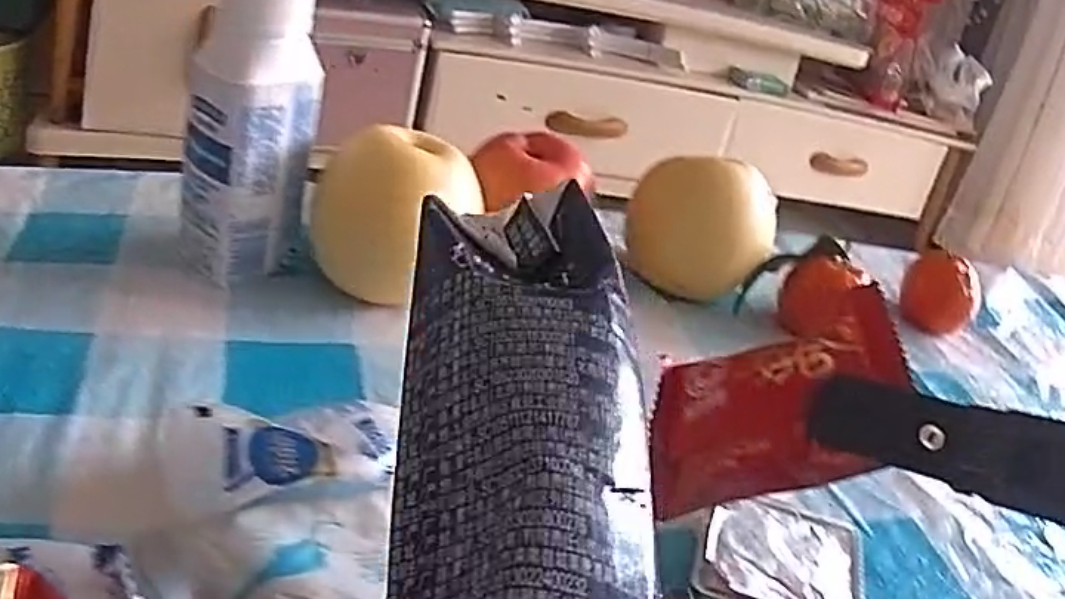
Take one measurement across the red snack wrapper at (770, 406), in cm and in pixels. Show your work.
True size ≈ 4.3 cm
Edges: (751, 349), (798, 488)
Size in pixels = √((798 − 751)² + (488 − 349)²) = 147 px
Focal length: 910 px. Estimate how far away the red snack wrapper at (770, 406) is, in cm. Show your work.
Distance from the camera = focal length × true size / size in pixels = 910 × 4.3 / 147 = 26.6 cm
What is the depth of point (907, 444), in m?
0.198
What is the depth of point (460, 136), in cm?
145.3
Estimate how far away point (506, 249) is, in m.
0.136
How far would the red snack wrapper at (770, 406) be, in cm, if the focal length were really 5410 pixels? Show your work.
Distance from the camera = focal length × true size / size in pixels = 5410 × 4.3 / 147 = 158.3 cm
